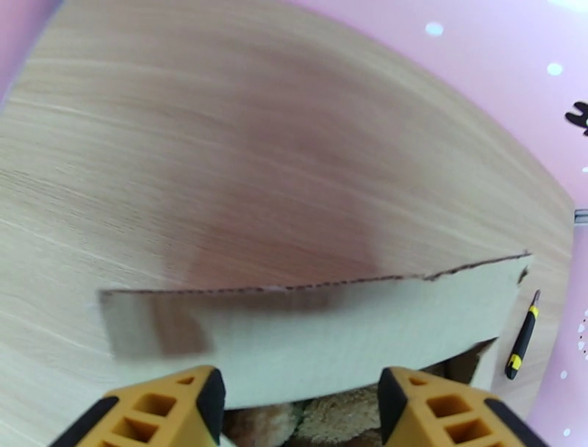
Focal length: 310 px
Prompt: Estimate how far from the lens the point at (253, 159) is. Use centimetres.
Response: 28.6 cm or so.

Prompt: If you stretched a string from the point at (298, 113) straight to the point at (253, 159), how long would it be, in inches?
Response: Around 2.7 in.

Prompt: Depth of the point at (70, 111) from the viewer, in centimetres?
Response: Its depth is about 22.4 cm.

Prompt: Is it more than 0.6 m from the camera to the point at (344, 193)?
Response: No.

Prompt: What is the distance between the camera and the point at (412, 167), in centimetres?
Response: Depth: 34.4 cm.

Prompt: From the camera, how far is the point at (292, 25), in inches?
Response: I'd say 11.7 in.

